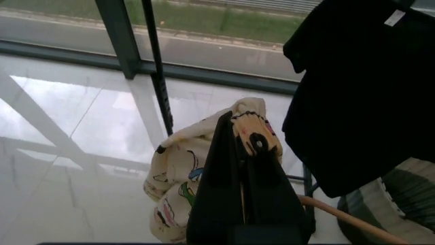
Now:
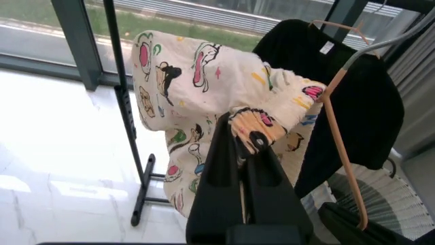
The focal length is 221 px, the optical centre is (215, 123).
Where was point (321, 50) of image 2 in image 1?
[386, 22]
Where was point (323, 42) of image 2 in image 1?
[390, 12]
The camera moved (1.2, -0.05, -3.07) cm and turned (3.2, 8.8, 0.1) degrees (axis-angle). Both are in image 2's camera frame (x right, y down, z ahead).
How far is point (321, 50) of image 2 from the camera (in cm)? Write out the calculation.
In image 1: (386, 22)
Lens distortion: small
With the camera's turn undone = (386, 22) rotated by (-3.2, -8.8, -0.1) degrees = (334, 45)
Shift in x = 334 - 321 = 13 px
Pixels from centre = 334 - 215 = 119 px
Depth = (focal length * move right - pixels from centre * move ahead) / shift = (221 * 1.2 - 119 * (-3.07)) / 13 = (265.2 - (-365.33)) / 13 = 630.53 / 13 = 48.5 cm
